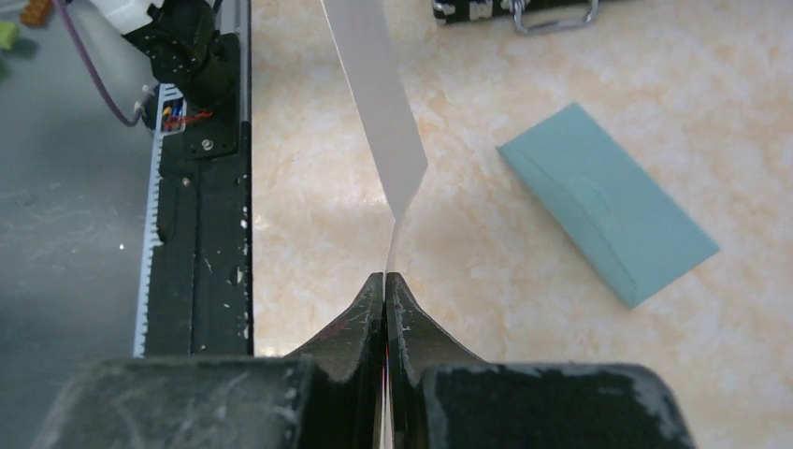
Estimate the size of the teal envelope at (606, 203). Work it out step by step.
Physical span ≈ 21.9 cm
Edge pixels: (536, 125), (675, 279)
Span in pixels = √((675 − 536)² + (279 − 125)²) = 207 px
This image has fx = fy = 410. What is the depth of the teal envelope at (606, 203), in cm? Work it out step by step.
Distance from the camera = focal length × physical span ÷ span in pixels = 410 × 21.9 ÷ 207 = 43.4 cm
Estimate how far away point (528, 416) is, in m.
0.031
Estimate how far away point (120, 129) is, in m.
0.544
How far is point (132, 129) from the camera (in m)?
0.542
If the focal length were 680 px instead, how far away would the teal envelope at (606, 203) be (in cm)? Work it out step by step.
Distance from the camera = focal length × physical span ÷ span in pixels = 680 × 21.9 ÷ 207 = 71.9 cm
